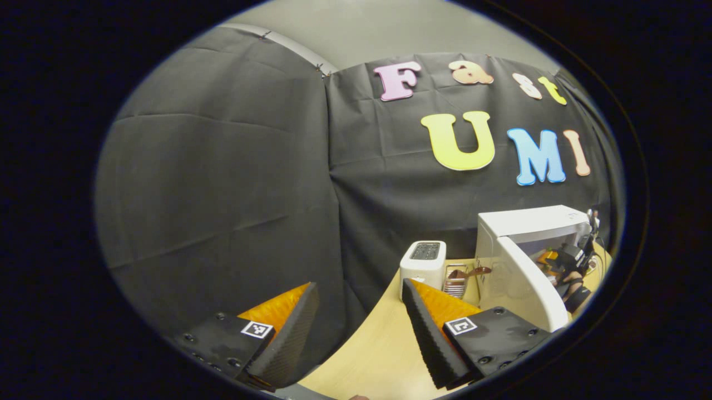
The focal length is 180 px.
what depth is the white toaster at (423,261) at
472 mm
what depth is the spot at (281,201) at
620 mm
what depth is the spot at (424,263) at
460 mm
